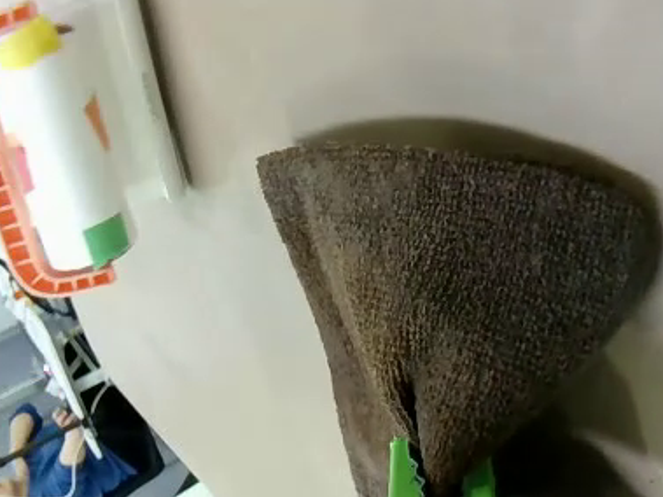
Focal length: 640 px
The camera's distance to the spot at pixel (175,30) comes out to 256 mm.
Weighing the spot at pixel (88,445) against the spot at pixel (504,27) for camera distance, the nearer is the spot at pixel (504,27).
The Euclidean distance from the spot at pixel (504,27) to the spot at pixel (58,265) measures 217 mm.
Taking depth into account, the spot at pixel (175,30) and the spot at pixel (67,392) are 2109 mm apart.
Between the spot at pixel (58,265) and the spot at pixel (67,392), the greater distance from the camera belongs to the spot at pixel (67,392).
